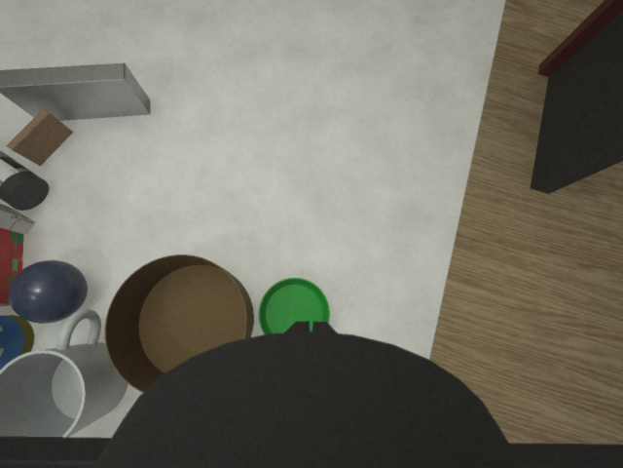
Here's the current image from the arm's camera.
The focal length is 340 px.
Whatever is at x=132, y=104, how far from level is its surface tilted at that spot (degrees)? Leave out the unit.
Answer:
90
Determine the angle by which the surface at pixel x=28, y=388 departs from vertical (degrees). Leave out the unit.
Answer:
1
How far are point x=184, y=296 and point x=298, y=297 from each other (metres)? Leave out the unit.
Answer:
0.132
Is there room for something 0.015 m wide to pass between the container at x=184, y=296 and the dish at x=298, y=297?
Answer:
No.
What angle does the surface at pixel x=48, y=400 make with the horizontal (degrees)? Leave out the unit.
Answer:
88
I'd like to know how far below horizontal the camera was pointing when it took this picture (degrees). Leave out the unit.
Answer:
77
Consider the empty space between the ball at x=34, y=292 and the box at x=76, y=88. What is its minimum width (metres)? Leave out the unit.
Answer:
0.189
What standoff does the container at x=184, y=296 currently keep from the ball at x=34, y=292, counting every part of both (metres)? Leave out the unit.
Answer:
0.053
